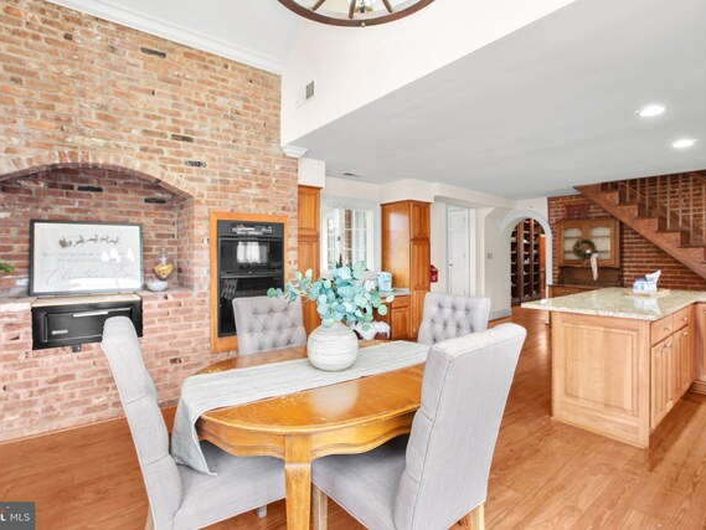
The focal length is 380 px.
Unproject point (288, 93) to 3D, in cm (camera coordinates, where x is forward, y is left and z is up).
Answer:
(367, 63, 167)

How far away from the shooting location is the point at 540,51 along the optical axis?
207 cm

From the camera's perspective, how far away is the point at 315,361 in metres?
1.82

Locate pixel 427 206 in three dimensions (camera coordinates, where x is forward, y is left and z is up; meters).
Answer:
(5.73, -1.12, 0.88)

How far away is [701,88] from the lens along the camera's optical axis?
2.57m

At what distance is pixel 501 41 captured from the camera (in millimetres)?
1960

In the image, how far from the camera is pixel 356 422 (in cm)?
132

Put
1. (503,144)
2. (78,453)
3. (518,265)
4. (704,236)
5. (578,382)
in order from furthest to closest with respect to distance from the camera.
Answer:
(518,265), (704,236), (503,144), (578,382), (78,453)

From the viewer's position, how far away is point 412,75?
240 cm

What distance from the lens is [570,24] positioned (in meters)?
1.83

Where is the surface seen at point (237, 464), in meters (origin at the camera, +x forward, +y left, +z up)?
(1.47, 0.45, -0.78)

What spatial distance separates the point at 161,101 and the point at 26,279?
1.82 m

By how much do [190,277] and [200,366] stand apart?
81 cm

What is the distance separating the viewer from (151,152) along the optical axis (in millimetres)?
3063

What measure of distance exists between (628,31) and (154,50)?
10.7ft

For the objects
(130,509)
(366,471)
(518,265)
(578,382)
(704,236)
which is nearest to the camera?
(366,471)

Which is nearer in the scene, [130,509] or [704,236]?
[130,509]

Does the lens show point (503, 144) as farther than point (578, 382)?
Yes

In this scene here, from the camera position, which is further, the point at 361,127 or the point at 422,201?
the point at 422,201

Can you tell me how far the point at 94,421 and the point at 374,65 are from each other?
343 cm

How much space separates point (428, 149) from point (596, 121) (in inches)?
57.7

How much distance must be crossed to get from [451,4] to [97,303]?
3.16m

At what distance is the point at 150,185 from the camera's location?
359cm
